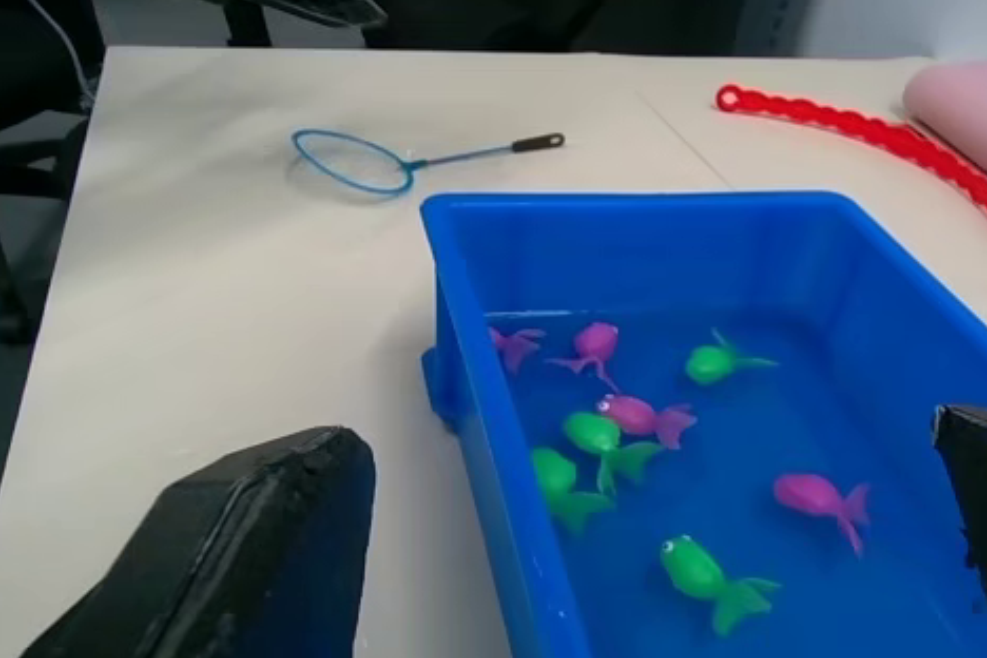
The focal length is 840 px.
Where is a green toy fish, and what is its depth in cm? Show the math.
Pixel: (593, 435)
Endpoints: (565, 434), (642, 475)
Size in pixels = √((642 - 565)² + (475 - 434)²) = 87 px
Real size ≈ 3.3 cm
Distance = focal length × real size / size in pixels = 840 × 3.3 / 87 = 31.9 cm
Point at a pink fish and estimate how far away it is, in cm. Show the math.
Pixel: (804, 492)
Endpoints: (781, 502), (868, 521)
Size in pixels = √((868 - 781)² + (521 - 502)²) = 89 px
Real size ≈ 3.4 cm
Distance = focal length × real size / size in pixels = 840 × 3.4 / 89 = 32.1 cm
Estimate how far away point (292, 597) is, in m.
0.069
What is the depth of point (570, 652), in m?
0.183
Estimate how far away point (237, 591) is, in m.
0.062
